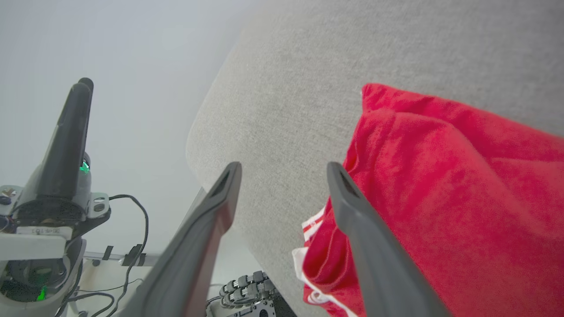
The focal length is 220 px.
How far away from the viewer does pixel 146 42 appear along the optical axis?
691mm

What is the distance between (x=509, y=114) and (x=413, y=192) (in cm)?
7.8

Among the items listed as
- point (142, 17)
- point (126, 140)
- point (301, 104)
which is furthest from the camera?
point (126, 140)

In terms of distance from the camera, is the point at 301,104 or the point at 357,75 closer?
the point at 357,75

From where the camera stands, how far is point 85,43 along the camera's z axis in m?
0.62

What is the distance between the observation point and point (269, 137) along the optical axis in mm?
279

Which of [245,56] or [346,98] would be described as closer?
[346,98]

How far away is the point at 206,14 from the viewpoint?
0.72 m

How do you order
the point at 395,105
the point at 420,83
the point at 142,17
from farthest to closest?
the point at 142,17
the point at 420,83
the point at 395,105

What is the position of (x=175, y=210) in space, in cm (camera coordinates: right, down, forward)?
(-46.7, 23.9, 94.5)

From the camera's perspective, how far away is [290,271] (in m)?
0.21

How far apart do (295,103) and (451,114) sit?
16.8cm

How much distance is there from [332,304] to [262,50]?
381 millimetres

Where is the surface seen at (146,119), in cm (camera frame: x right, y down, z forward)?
(-48.9, -13.4, 77.1)

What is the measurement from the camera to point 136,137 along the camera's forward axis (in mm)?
780

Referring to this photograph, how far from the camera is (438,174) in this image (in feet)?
0.37

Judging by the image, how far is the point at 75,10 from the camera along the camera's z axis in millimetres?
568

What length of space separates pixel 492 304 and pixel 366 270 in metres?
0.09

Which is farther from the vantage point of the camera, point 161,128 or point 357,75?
point 161,128

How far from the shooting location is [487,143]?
4.50 inches

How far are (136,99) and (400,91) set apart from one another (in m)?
0.84

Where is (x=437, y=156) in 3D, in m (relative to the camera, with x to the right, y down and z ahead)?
(0.084, 0.000, 0.114)

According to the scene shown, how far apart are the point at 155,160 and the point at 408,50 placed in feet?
3.01
